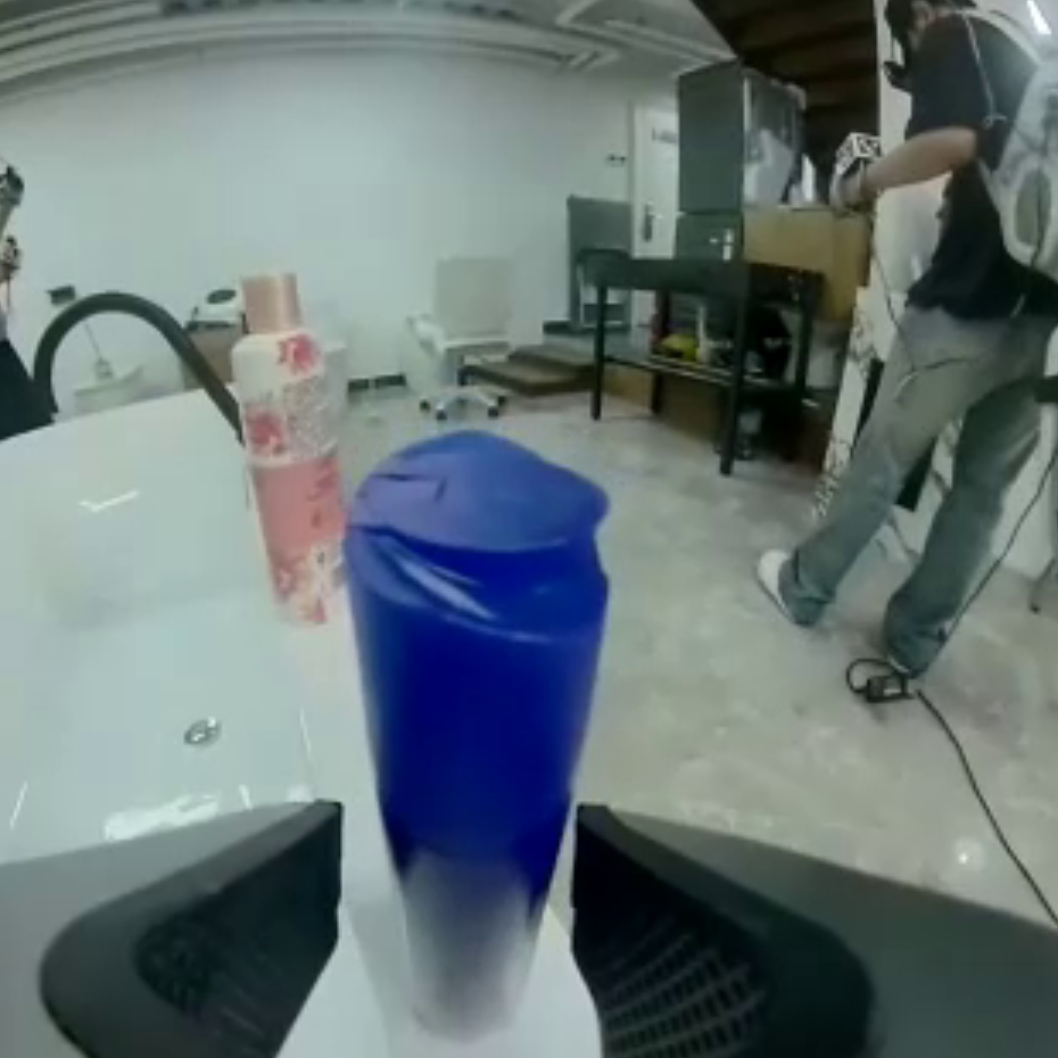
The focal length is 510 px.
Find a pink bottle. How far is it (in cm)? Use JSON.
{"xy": [288, 482], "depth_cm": 29.3}
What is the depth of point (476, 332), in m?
2.80
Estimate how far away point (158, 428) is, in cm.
119.9
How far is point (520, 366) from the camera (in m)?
3.77
